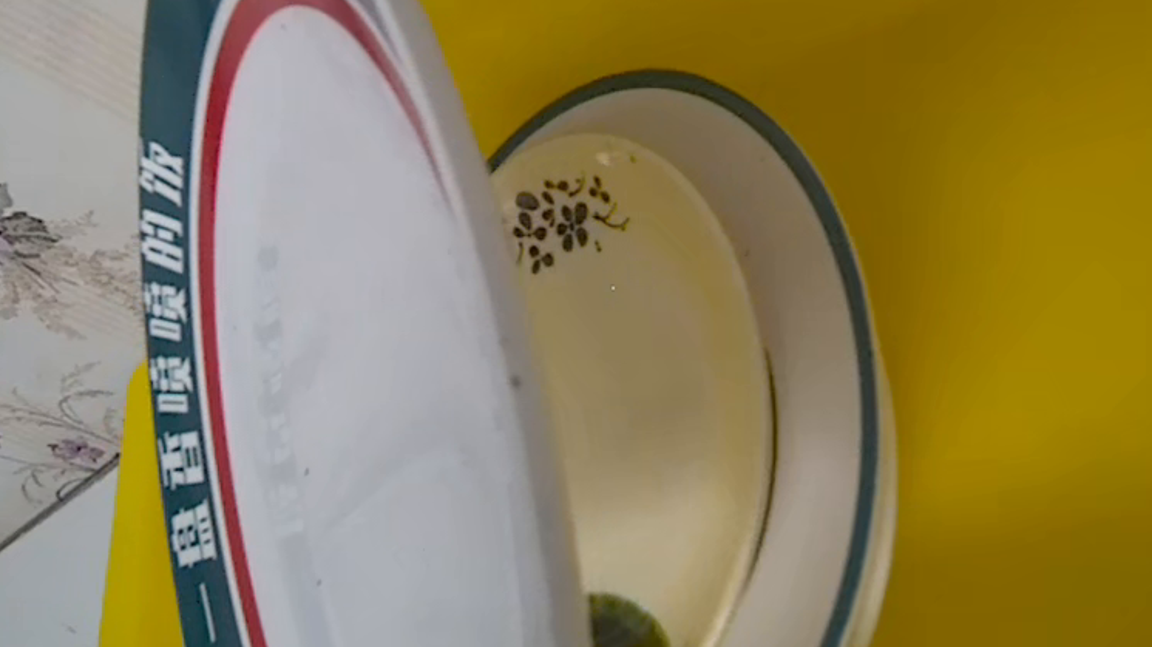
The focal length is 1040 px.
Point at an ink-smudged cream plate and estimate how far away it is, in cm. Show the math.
Pixel: (661, 365)
Opposite edges: (602, 137), (713, 642)
Size in pixels = √((713 − 602)² + (642 − 137)²) = 517 px
Actual size ≈ 11.2 cm
Distance from the camera = focal length × actual size ÷ size in pixels = 1040 × 11.2 ÷ 517 = 22.5 cm
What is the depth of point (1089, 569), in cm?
21.9
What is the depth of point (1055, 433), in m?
0.230
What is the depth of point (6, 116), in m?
0.371
